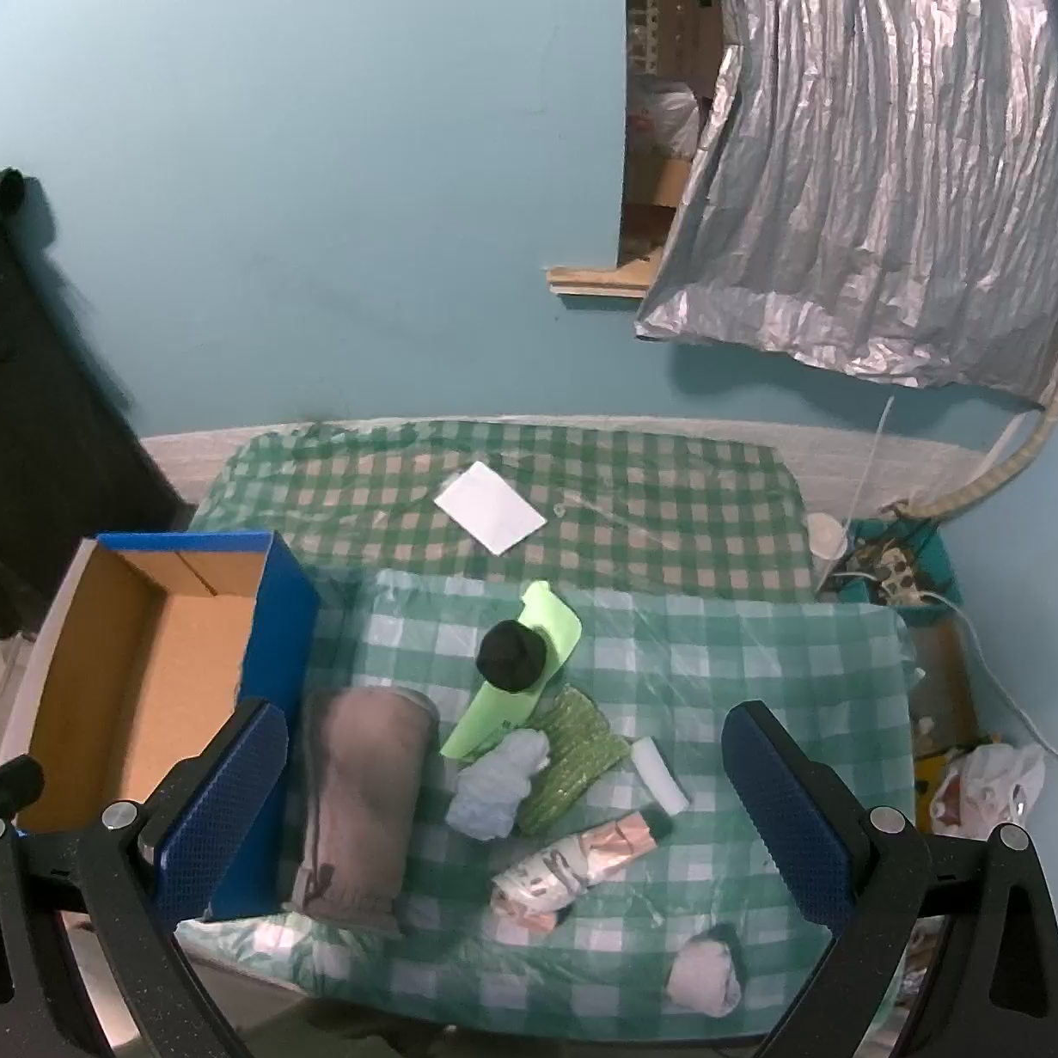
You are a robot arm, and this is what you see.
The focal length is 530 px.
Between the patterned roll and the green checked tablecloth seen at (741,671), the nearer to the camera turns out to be the patterned roll.
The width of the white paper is 114mm.
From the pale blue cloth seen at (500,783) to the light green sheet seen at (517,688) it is 77mm.
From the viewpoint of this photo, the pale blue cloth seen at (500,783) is 339mm away.
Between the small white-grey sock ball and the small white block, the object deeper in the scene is the small white block.
